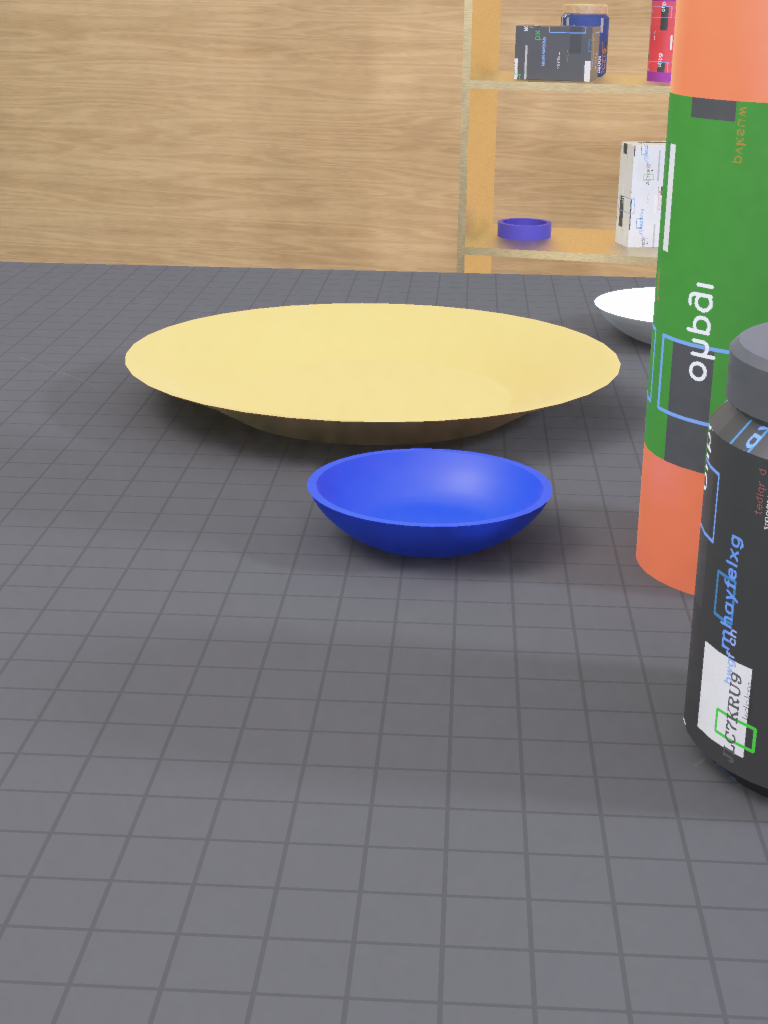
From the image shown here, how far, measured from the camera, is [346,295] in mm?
911

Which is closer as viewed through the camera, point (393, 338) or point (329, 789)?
point (329, 789)

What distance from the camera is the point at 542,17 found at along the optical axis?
3.068 metres

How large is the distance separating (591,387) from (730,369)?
281 millimetres

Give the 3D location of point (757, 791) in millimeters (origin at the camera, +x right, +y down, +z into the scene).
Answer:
(88, 66, 360)

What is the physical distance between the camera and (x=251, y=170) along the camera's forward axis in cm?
332.0

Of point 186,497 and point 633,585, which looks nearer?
point 633,585

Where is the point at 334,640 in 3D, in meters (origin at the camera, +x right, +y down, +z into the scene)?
(-0.014, 0.037, 0.442)

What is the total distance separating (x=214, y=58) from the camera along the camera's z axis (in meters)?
3.261

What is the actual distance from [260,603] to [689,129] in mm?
190

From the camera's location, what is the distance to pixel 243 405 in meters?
0.664

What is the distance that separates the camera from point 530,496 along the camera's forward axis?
52.3cm

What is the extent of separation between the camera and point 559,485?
57.8 centimetres

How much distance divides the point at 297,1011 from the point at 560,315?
0.627 metres

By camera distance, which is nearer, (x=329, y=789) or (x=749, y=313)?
(x=329, y=789)

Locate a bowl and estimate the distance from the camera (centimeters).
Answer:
(429, 499), 54.6 centimeters

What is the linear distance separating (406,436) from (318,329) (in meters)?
0.164

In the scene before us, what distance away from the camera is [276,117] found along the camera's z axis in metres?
3.269
